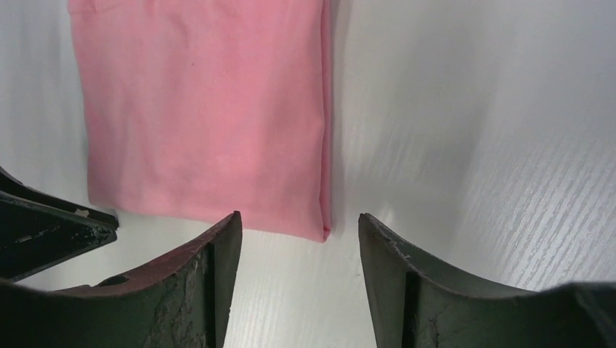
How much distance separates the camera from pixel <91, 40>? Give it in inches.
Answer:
approx. 10.4 in
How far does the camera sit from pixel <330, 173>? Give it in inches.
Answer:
approx. 7.1 in
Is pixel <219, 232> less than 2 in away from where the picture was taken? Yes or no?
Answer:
no
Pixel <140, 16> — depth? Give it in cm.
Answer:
approx. 23.1 cm
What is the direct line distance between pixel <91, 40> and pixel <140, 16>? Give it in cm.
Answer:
approx. 6.8 cm
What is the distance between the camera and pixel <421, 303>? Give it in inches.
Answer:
approx. 2.8 in
